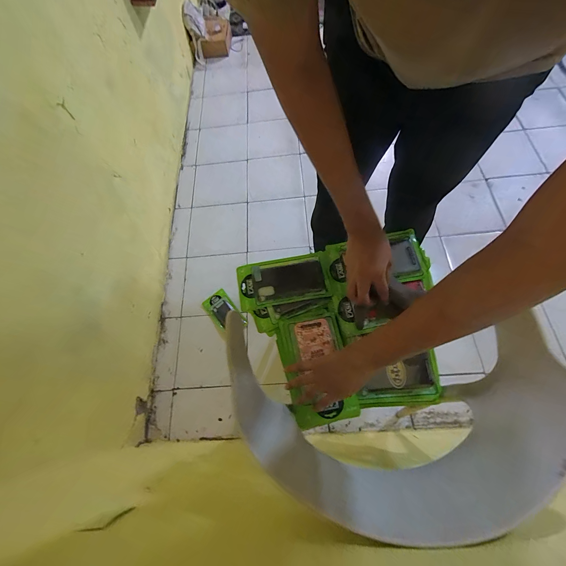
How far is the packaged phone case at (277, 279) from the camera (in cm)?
60.9
